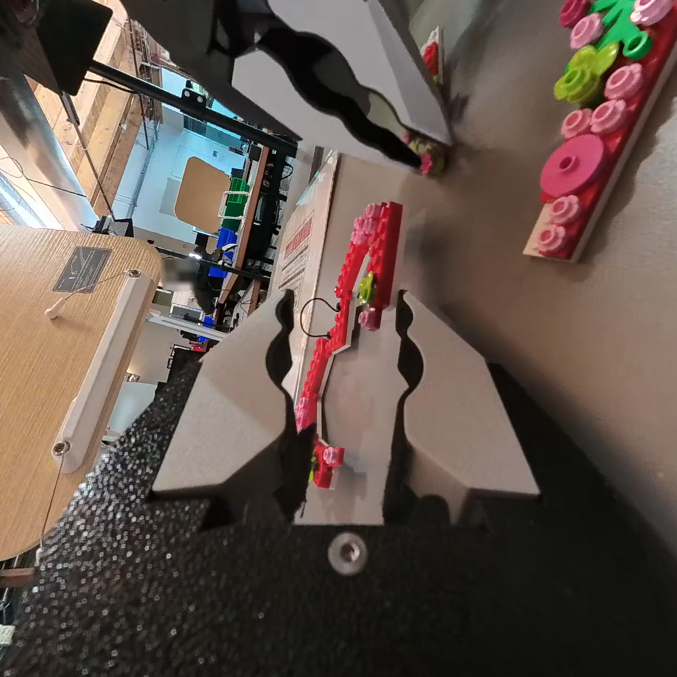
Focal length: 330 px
Query: Depth reading at the point at (639, 446), in cm?
Result: ~7.1 centimetres.
Query: is the point at (517, 461) more distant from the lens than the point at (27, 436)
Answer yes or no.
Result: No.
Query: How far is the point at (82, 125) from where the picture was taken, in cm?
Result: ~482.7 centimetres.
